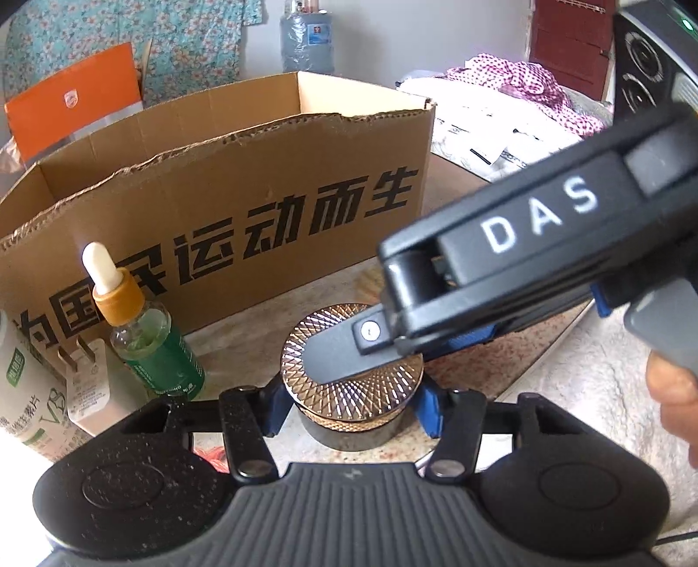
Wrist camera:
Estimate the distance between the camera and the spot at <357, 124>. Report lengths in inches. Number only. 6.1
How much further away from here is the spot at <237, 324> than the spot at <88, 293>, in inches? Number only. 2.7
Camera distance of the gold-lidded jar at <354, 382>, in inches? Number only. 4.6
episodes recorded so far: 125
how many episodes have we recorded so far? We've recorded 125 episodes so far.
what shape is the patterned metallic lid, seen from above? It's round.
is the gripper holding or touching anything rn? Yes, it has a round container with a textured gold-coloured lid between its jaws.
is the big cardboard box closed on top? No, its top is open.
What's the z-distance of the counter at <520, 349> from the camera, in inches? Number only. 7.3
